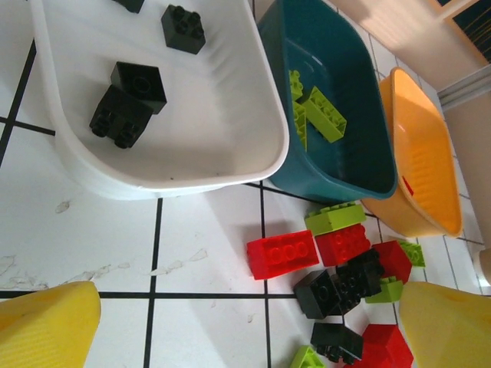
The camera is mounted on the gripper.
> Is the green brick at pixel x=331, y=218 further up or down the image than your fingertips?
up
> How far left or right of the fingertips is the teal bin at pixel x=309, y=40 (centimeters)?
right by 8.3 centimeters
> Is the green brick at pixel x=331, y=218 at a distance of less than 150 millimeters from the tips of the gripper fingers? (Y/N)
N
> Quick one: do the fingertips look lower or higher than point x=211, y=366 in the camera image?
higher
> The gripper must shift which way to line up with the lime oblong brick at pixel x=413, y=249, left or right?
right
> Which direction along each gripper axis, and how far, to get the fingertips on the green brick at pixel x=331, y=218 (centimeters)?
right by 8.3 centimeters, then down by 8.7 centimeters, then forward by 18.1 centimeters
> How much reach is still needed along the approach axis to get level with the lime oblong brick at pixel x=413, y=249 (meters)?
around 0.269 meters
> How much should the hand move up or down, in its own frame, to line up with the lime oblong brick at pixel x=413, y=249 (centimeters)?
down by 19.4 centimeters
